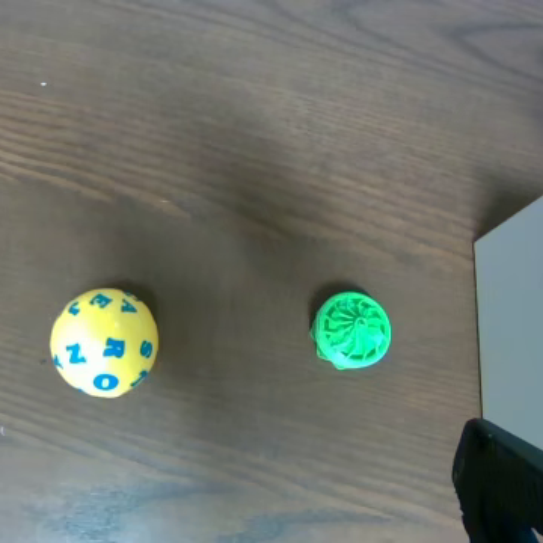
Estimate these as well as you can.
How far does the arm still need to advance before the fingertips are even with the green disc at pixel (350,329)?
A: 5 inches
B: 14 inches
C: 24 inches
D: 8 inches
D

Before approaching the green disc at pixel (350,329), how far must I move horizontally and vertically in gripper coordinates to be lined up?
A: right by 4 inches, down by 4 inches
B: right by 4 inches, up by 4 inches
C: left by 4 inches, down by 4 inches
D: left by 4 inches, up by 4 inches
A

